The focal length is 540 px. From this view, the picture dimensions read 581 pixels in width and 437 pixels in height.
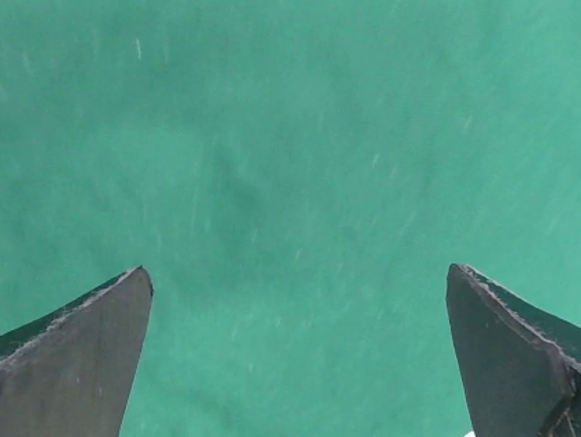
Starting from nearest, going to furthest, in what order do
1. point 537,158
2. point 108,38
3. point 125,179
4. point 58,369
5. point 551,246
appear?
point 58,369, point 108,38, point 125,179, point 537,158, point 551,246

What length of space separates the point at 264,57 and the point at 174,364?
0.551 feet

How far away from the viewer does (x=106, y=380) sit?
0.121 metres

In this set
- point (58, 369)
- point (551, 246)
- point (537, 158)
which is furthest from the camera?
point (551, 246)

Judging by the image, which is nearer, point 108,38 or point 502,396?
point 502,396

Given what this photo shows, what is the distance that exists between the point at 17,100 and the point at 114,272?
9.1 centimetres

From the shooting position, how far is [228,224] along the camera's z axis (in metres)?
0.275

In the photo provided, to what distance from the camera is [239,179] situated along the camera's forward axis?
26.7cm

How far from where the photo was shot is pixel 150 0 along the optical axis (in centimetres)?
23.0

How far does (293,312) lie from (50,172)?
141mm

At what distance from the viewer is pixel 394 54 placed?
10.08 inches

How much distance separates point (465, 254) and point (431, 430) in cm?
12.5

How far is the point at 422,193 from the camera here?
0.287 meters

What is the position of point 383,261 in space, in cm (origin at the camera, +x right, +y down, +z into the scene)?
(5.2, 2.4, 29.8)

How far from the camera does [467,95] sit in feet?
0.887

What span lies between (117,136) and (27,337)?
164 millimetres

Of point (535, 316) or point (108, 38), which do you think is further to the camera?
point (108, 38)

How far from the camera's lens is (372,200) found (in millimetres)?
284

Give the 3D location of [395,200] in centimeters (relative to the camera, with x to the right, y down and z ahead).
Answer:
(5.6, -1.0, 28.6)

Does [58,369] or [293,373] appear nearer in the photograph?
[58,369]

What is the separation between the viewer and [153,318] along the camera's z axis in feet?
0.939

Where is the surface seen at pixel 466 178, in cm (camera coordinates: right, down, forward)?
(9.6, -2.2, 28.8)

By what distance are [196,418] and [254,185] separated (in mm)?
140
